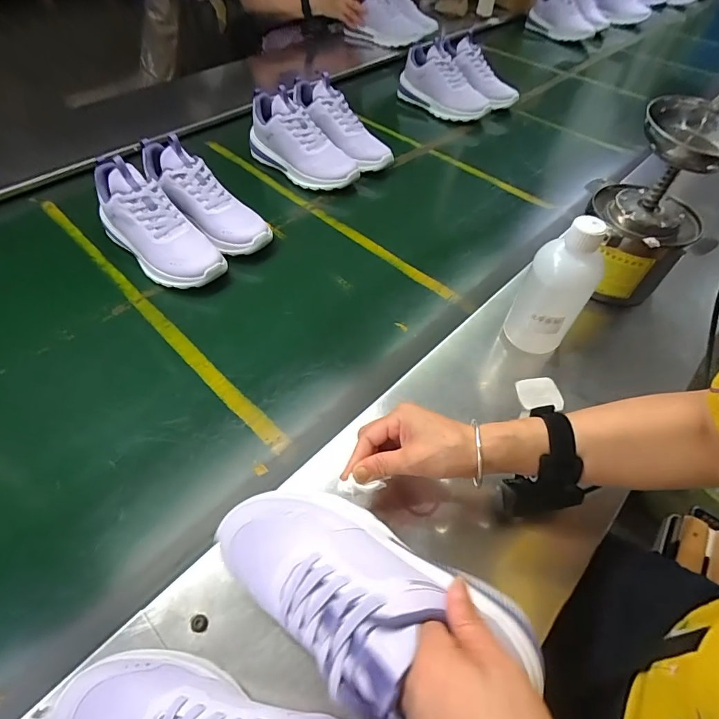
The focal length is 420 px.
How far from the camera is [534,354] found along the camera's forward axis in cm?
56.0

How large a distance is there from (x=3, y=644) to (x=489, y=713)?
1.392 feet

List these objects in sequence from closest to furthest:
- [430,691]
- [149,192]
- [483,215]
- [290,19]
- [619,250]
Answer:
[430,691] → [619,250] → [149,192] → [483,215] → [290,19]

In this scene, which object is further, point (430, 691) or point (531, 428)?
point (531, 428)

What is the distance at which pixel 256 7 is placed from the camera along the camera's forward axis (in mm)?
1347

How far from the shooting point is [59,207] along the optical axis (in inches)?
30.21

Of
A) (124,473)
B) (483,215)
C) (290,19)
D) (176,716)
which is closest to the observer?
(176,716)

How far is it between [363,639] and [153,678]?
16.2 centimetres

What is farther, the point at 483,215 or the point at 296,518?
the point at 483,215

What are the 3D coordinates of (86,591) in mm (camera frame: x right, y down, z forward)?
(-262, 223, 402)

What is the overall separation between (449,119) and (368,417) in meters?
0.99

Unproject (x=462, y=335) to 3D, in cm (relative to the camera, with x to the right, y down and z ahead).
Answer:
(14.0, -3.3, 57.2)

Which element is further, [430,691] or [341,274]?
[341,274]

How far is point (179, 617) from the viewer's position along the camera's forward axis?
0.36m

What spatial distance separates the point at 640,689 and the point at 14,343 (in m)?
0.79

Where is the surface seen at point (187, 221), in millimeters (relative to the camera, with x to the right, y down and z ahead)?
(-268, -214, 649)

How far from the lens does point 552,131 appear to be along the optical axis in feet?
3.91

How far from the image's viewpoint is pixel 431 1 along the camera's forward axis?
2037mm

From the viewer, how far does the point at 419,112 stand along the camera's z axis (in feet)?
3.79

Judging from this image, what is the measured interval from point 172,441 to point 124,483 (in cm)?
6.4

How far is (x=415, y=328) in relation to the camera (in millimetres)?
616

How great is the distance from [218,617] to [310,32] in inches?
67.79

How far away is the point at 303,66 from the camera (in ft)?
4.69
